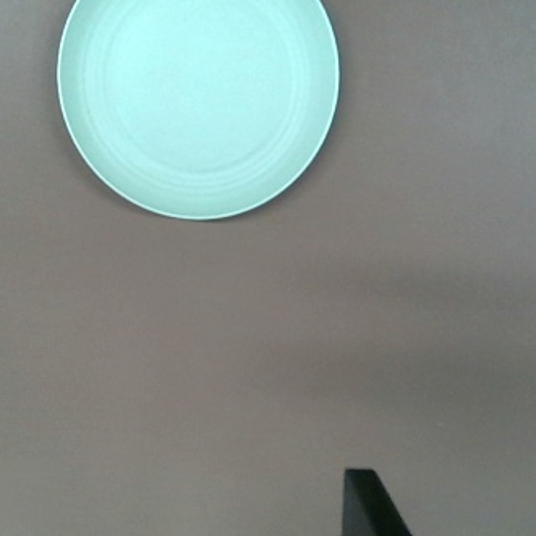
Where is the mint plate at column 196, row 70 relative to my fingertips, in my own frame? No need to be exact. 6 mm to the right, 168 mm up and 377 mm forward, gripper frame.
